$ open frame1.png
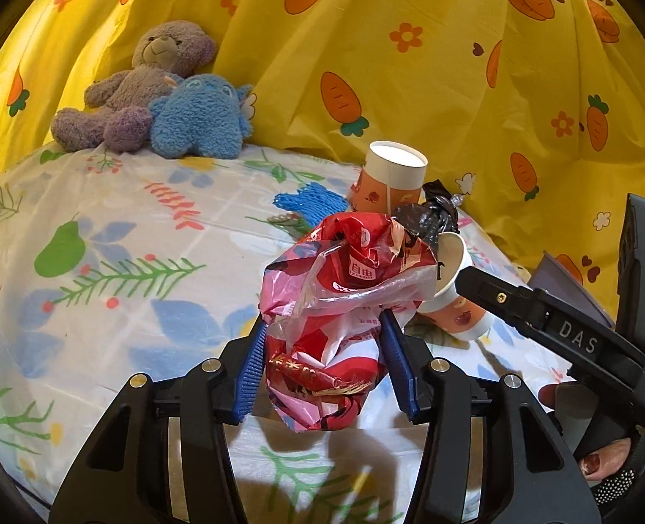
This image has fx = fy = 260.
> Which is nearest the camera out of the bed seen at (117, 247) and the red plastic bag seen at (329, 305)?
red plastic bag
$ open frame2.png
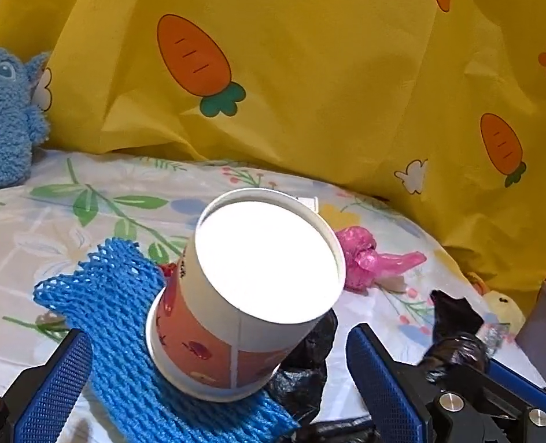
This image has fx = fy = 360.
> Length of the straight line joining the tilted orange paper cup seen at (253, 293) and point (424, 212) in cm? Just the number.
51.7
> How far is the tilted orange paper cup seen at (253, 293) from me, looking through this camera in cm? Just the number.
10.3
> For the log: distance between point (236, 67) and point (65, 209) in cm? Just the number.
30.2
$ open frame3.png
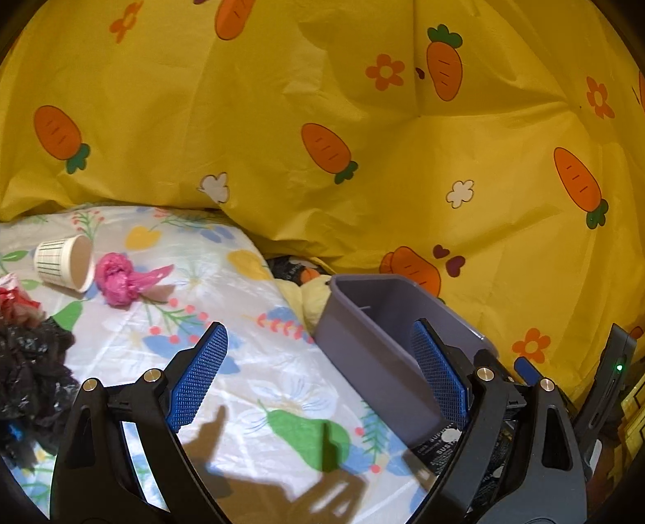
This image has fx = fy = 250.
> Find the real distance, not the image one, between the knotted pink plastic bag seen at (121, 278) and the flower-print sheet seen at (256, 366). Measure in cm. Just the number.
17.8
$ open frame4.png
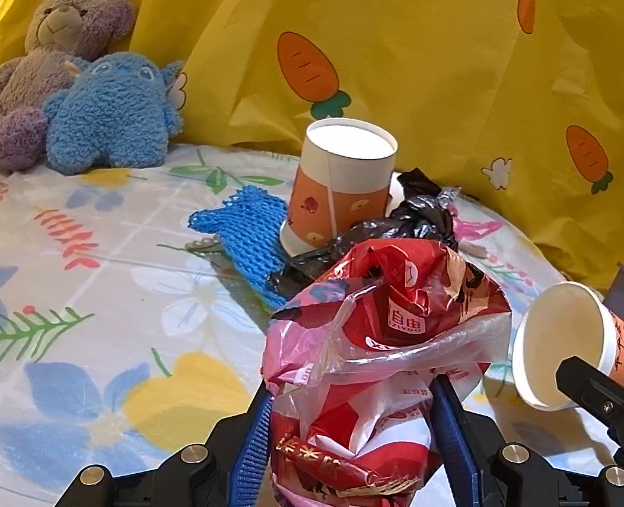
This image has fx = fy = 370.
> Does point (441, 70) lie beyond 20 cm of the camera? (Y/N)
Y
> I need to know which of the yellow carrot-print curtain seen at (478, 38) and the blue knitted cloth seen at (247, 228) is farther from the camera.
yellow carrot-print curtain
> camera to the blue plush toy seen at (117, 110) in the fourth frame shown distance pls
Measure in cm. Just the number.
37.5
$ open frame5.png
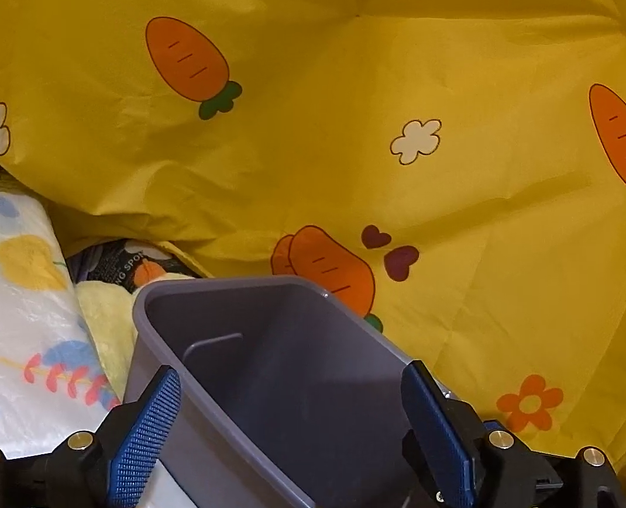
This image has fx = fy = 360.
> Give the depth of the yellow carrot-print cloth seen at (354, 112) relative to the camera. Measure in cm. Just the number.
44.7
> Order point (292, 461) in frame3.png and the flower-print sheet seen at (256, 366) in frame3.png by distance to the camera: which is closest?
point (292, 461) in frame3.png
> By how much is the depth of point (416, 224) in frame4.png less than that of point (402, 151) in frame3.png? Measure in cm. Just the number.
31.7
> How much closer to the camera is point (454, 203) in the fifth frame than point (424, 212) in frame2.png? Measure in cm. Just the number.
16.3
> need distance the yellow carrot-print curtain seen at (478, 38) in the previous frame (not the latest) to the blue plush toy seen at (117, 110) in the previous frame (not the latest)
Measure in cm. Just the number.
49.0
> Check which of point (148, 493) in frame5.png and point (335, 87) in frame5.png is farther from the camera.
point (335, 87) in frame5.png
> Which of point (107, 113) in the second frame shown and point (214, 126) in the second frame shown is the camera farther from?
point (214, 126) in the second frame shown
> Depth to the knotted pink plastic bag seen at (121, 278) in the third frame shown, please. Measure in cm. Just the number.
20.6
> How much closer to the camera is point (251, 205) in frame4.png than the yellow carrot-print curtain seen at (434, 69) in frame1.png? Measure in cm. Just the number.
10.4
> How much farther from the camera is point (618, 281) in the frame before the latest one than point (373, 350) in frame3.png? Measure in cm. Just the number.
10.2
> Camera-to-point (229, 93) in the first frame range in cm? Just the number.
38.7
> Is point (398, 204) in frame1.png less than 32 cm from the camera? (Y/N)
Y
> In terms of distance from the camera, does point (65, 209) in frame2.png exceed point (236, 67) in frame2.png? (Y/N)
N
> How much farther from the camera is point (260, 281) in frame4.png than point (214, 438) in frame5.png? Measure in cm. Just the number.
6.3
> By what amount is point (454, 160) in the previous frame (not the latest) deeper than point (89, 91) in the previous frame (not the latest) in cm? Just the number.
17.8
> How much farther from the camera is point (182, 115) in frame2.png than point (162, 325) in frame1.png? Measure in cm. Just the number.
33.4
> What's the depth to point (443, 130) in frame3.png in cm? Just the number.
46.0
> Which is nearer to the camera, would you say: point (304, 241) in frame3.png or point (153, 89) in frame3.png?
point (153, 89) in frame3.png
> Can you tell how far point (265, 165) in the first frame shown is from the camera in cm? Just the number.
40.6
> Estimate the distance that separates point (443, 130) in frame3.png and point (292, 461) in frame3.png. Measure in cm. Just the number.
62.9
